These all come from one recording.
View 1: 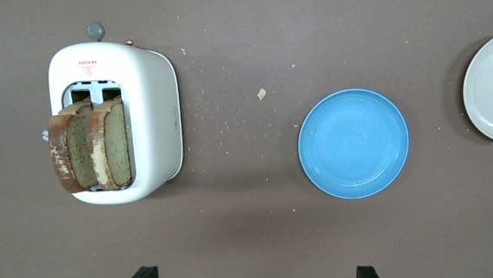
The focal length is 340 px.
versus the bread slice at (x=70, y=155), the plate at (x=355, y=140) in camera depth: farther
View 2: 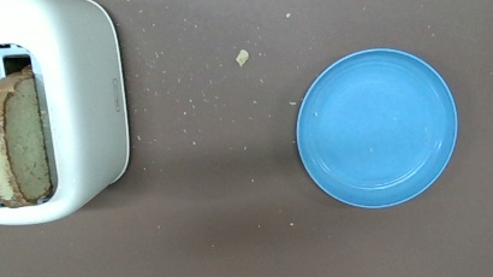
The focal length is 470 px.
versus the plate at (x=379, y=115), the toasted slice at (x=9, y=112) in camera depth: closer
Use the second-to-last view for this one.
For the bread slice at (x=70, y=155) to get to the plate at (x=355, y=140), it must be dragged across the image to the right.
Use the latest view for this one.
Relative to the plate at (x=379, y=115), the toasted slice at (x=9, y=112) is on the left in the image.
